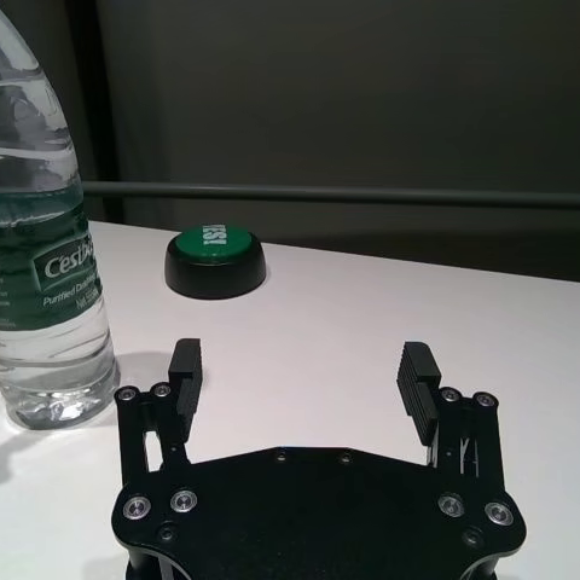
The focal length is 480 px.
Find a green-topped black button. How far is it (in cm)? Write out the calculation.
Location: (212, 260)
Endpoints: (166, 262), (264, 262)
Span in the image = 264 − 166 = 98 px
Real span ≈ 7.9 cm
Depth = focal length × real span ÷ span in the image = 480 × 7.9 ÷ 98 = 38.7 cm
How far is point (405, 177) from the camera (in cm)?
87.8
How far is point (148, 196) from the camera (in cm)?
75.1
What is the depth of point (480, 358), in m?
0.315
